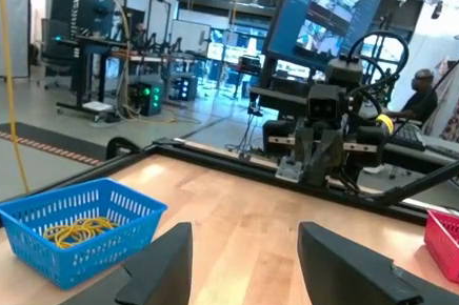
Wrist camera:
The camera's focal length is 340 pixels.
the blue basket physical width (m): 0.159
camera-to-blue basket distance (m): 0.454
